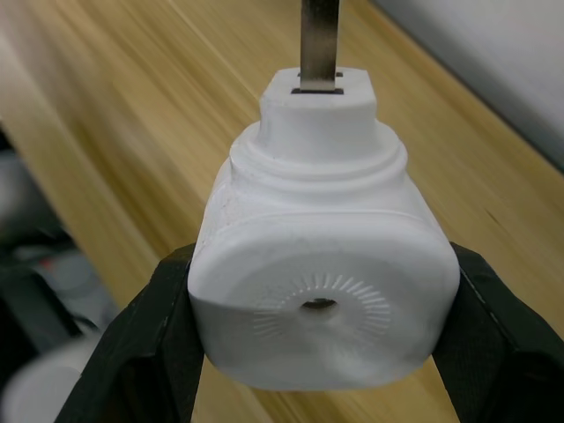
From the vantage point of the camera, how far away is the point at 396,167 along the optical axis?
71 mm

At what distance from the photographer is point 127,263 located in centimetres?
21.3

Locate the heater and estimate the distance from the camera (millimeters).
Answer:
(321, 282), 68 millimeters

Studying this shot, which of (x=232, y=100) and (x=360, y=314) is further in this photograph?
(x=232, y=100)

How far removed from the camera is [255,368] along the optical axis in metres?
0.08

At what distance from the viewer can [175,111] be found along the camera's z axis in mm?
211

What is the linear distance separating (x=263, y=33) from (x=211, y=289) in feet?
0.58

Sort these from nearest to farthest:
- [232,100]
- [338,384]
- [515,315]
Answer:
[515,315]
[338,384]
[232,100]

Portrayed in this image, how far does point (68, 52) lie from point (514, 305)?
0.29 metres

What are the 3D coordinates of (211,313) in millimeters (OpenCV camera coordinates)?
(-15, 21, 72)

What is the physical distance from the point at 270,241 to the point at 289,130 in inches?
0.83

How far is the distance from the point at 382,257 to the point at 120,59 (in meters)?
0.23

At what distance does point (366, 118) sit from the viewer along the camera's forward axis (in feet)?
0.21

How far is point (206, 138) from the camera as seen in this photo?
0.20m

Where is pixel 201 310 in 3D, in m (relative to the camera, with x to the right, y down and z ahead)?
(-0.017, 0.020, 0.072)

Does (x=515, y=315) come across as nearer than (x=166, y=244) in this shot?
Yes

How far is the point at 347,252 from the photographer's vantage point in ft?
0.21

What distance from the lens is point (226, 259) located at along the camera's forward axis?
0.213ft
